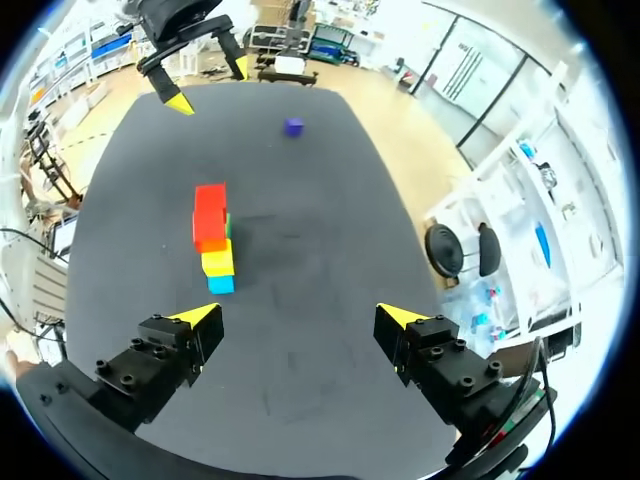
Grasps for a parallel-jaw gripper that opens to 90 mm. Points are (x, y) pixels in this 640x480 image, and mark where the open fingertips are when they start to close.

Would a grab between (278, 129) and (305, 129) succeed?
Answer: Yes

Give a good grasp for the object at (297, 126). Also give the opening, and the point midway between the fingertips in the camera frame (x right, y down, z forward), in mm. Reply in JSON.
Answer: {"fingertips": [[281, 129], [303, 129]], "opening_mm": 53, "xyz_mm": [-31, -230, 431]}

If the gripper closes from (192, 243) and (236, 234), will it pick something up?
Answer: Yes

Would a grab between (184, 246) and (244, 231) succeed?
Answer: Yes

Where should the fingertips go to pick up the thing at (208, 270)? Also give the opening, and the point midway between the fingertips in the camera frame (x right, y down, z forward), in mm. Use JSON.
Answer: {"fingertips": [[189, 236], [240, 231]], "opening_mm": 54, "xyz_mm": [-94, 1, 202]}

